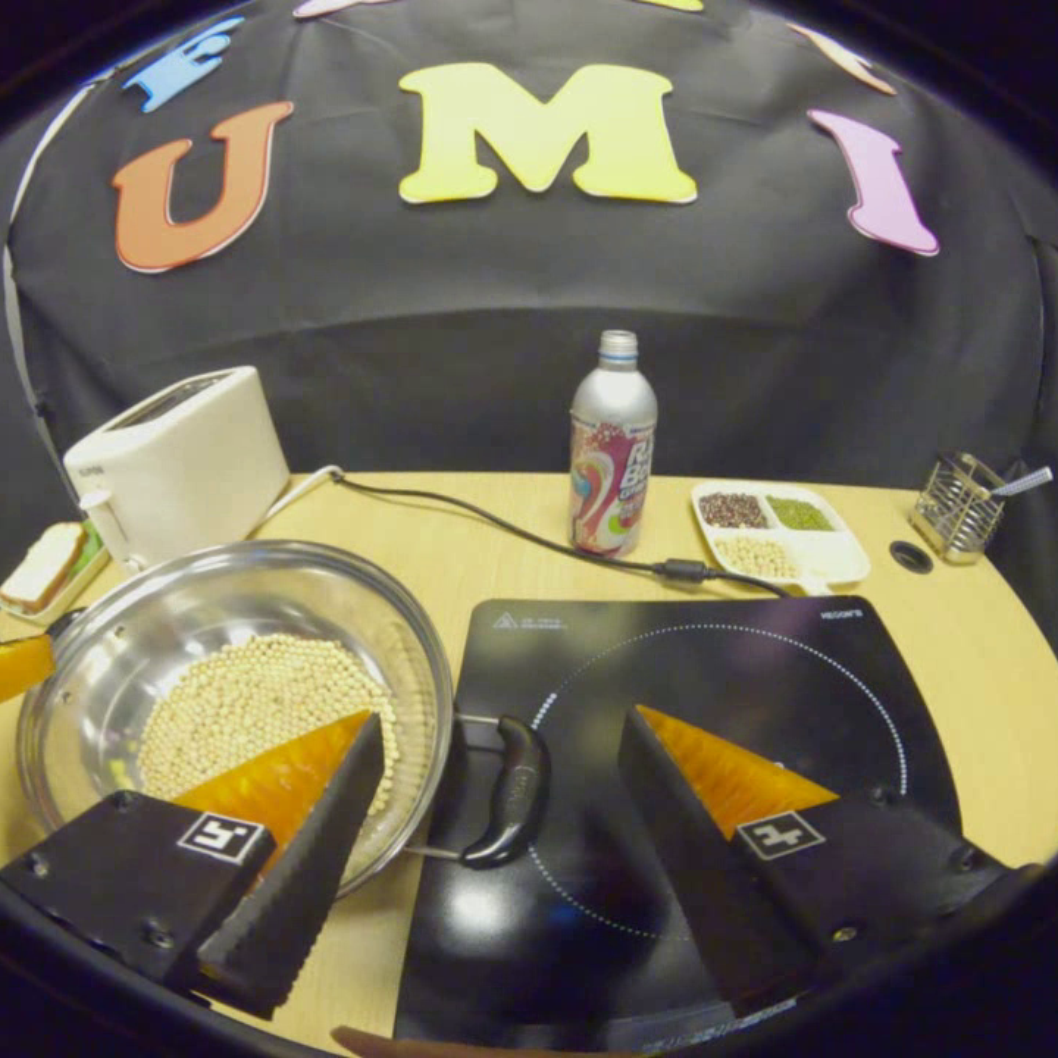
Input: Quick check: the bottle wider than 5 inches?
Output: No
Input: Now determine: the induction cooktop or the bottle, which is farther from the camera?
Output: The bottle
